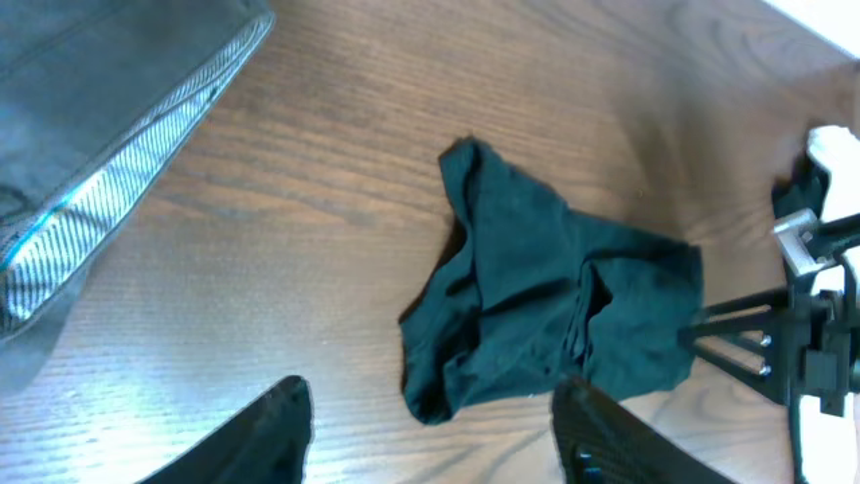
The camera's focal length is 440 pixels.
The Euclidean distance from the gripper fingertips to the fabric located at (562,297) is 11.4 inches.
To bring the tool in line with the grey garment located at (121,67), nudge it left.
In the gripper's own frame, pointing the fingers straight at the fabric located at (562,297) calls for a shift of 4.2 inches to the right and 5.1 inches down.
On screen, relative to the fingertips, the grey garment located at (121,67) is higher.
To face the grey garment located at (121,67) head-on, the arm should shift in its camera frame up.
